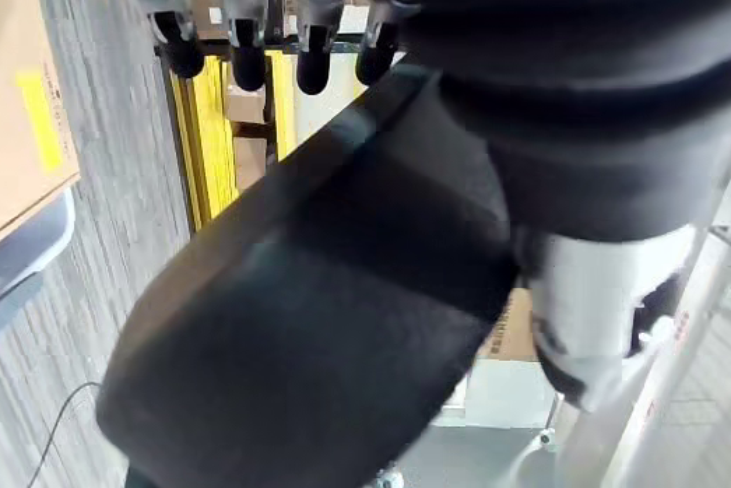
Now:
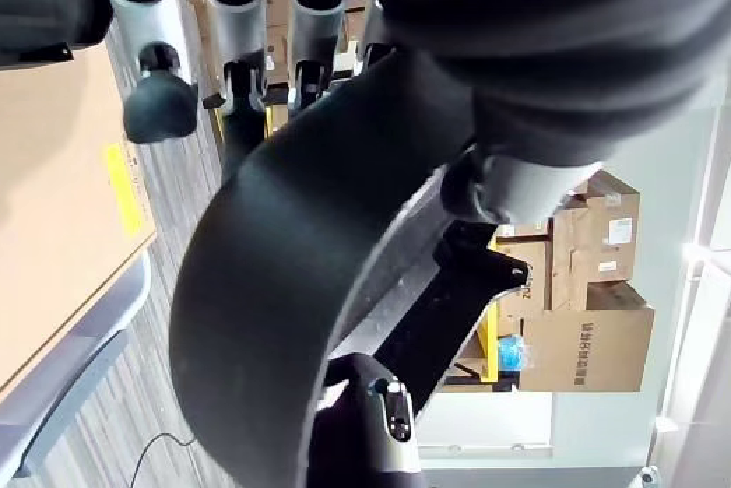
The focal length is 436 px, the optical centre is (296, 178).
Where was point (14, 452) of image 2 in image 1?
out of view
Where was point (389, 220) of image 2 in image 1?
moved
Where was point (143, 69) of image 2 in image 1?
moved
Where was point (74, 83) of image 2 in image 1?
out of view
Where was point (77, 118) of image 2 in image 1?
out of view
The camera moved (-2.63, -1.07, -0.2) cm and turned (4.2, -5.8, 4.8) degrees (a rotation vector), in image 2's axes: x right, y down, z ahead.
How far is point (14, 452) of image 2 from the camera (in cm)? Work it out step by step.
Match in image 1: out of view, so can't triangulate
Depth by eye ≈ 33.7 cm
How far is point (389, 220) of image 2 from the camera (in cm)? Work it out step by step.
Match in image 1: it moved, so can't triangulate
Depth by eye ≈ 8.9 cm
